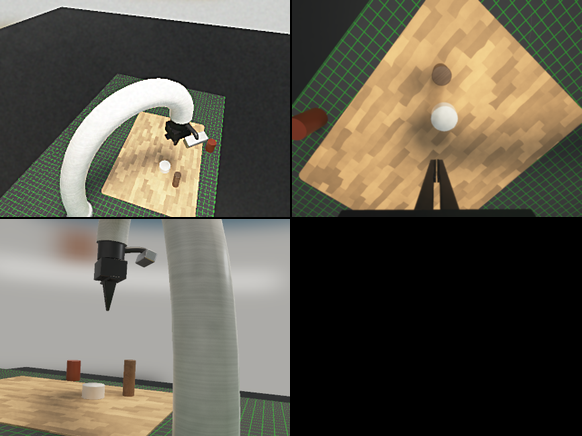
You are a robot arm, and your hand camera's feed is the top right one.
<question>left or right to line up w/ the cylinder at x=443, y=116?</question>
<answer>Right.</answer>
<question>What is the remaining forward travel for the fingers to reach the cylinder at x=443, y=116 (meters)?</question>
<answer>0.167 meters.</answer>
